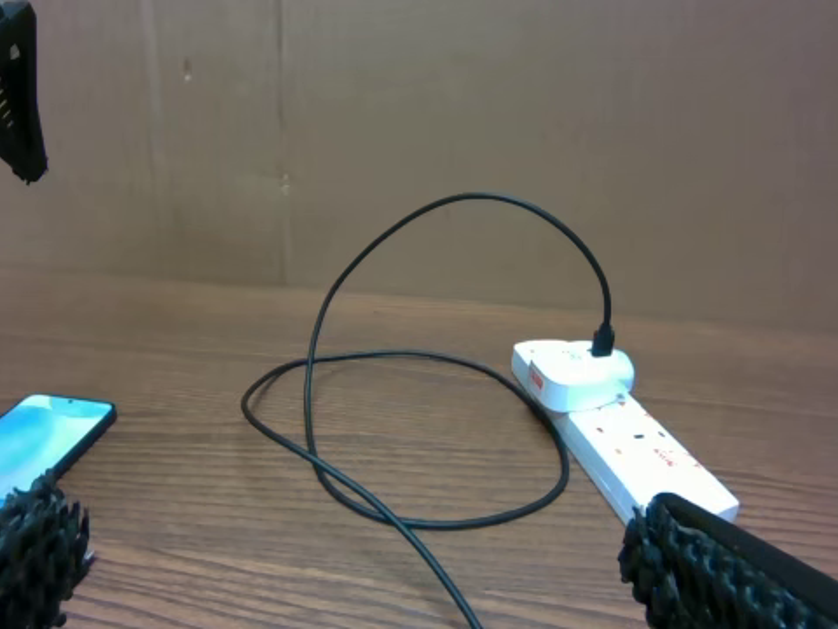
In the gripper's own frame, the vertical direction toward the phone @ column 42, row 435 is down.
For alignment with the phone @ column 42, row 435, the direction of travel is left.
